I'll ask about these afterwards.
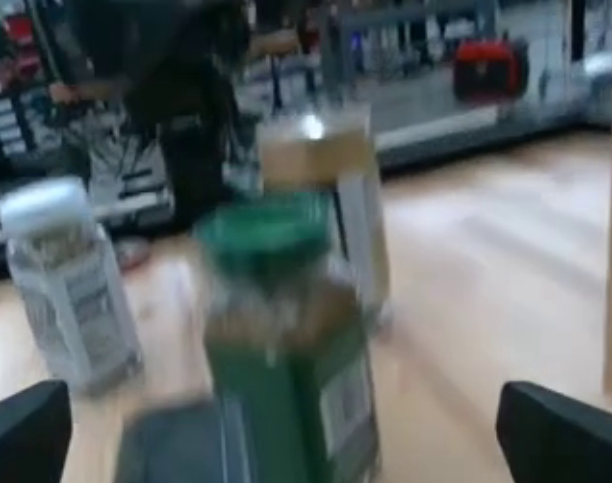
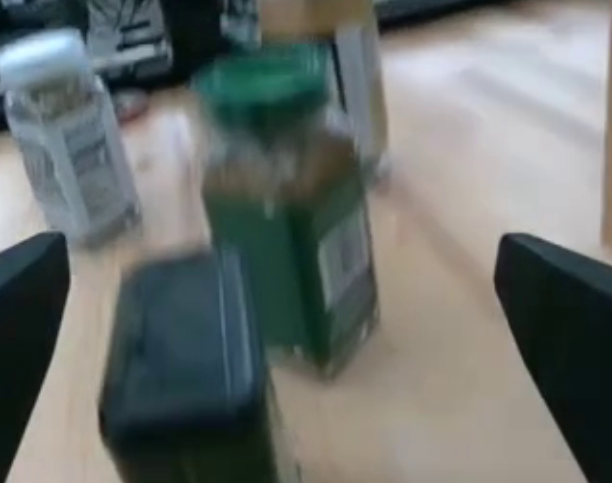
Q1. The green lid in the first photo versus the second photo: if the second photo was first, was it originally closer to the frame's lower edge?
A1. No

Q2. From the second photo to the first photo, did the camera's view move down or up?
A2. Up

